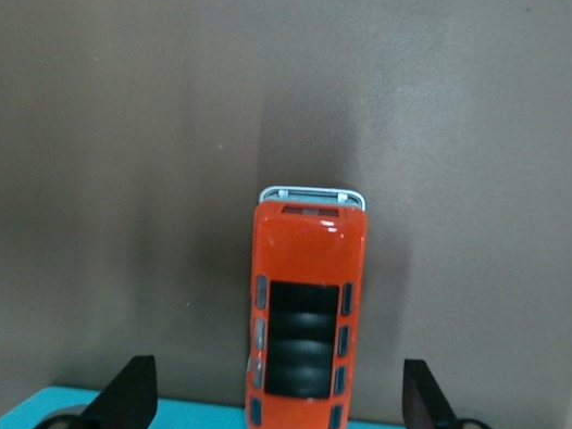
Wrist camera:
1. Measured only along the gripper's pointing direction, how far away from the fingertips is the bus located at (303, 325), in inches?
0.4
